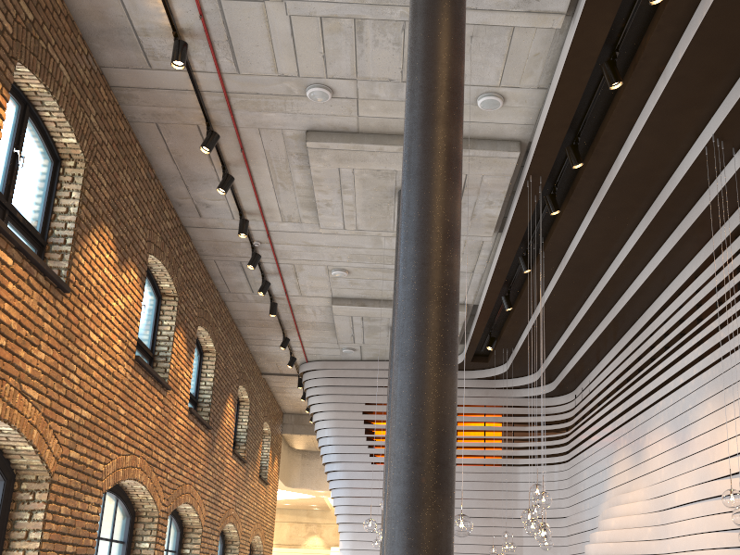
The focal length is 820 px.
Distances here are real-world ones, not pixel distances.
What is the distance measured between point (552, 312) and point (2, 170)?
870 centimetres

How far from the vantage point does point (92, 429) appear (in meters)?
8.23

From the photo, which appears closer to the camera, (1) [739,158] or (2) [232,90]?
(1) [739,158]

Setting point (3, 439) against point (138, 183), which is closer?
point (3, 439)

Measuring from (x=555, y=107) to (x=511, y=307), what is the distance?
5.31m

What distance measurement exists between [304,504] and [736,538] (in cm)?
2819

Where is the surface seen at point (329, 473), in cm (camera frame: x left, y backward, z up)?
(89, -1756, -426)

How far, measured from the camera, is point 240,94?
8.51 metres

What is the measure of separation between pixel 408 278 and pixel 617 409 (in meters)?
8.77

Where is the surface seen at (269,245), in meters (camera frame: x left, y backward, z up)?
(1.48, -12.12, 0.45)

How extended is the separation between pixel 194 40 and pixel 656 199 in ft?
17.2

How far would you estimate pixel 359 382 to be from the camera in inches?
694

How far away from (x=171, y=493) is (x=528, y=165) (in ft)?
21.8

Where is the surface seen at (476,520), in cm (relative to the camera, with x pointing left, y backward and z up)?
(-217, -1624, -493)

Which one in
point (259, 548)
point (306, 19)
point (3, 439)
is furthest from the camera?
point (259, 548)

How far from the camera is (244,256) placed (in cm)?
1253

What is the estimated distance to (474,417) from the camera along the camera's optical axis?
17027mm

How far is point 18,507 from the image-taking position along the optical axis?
717cm

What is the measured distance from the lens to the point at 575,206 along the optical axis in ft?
32.6

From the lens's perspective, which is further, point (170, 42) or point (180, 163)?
point (180, 163)

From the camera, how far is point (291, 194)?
1052 centimetres

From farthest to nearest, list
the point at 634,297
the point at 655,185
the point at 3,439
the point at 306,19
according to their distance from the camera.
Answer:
1. the point at 634,297
2. the point at 655,185
3. the point at 306,19
4. the point at 3,439

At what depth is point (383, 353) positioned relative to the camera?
17141mm
